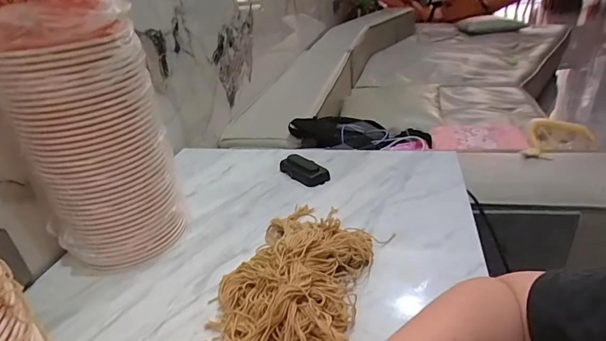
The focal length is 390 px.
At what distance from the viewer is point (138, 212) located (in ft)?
1.745

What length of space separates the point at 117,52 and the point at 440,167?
21.57 inches

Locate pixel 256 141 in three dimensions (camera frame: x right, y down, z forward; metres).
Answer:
(-0.129, -0.080, 1.074)

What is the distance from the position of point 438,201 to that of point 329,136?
0.468m

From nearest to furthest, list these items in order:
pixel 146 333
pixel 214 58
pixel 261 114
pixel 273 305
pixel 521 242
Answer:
pixel 273 305 < pixel 146 333 < pixel 521 242 < pixel 214 58 < pixel 261 114

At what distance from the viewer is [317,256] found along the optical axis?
456 millimetres

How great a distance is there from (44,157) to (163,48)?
1.524 ft

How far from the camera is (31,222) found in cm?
53.2

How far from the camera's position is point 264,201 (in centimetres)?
67.2

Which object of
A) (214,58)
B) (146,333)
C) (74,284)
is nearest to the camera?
(146,333)

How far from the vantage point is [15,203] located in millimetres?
519

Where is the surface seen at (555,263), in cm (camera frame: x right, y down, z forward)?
(47.9, 17.7, 73.9)

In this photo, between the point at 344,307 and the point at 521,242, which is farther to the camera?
the point at 521,242

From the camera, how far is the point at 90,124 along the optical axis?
46.6 centimetres

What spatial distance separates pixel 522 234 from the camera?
716 mm

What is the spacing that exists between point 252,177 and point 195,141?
1.015 ft

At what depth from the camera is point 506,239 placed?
72.8cm

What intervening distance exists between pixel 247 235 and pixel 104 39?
12.56 inches

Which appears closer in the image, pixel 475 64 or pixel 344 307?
pixel 344 307

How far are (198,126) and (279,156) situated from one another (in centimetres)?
32.1

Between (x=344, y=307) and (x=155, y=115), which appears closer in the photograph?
(x=344, y=307)

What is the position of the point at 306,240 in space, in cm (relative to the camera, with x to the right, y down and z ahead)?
(0.5, 8.4, 46.8)

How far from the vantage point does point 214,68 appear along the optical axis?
110.2 centimetres
